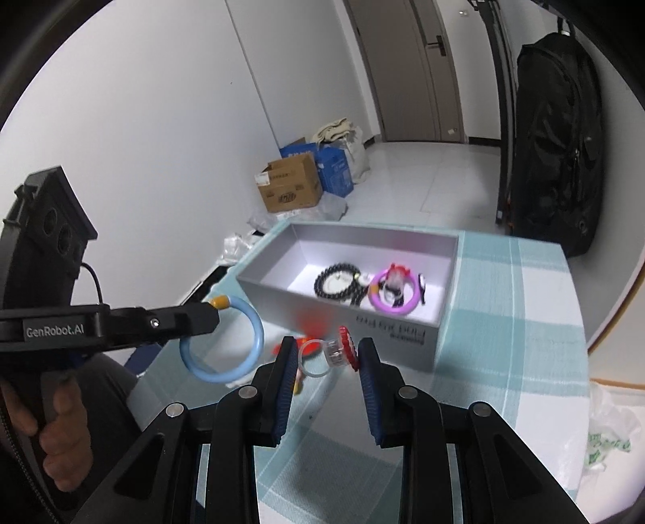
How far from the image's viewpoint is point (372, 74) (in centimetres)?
174.4

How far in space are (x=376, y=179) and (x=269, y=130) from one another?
74.9 centimetres

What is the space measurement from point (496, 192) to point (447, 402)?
4.572 feet

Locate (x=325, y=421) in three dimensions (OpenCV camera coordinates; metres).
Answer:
(-0.002, 0.105, 0.164)

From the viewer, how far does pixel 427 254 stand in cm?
21.4

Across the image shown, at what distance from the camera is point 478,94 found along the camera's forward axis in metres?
1.396

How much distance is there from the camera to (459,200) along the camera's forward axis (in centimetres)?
111.9

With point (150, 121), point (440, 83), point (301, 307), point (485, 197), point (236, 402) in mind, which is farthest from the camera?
point (440, 83)

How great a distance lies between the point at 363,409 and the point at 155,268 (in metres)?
0.978

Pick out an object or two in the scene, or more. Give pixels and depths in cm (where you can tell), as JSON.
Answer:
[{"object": "checked tablecloth", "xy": [504, 363], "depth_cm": 15.2}, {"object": "clear red-topped ring", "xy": [335, 353]}]

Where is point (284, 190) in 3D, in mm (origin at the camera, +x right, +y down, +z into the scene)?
(-204, -417, 1086)

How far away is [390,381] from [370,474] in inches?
3.92

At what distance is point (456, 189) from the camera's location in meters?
1.204

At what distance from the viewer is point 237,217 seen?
111.7 cm

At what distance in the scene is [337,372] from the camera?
19.4 centimetres

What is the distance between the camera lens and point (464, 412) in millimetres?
65

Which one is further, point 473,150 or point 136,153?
point 473,150

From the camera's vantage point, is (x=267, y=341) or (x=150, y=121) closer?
(x=267, y=341)
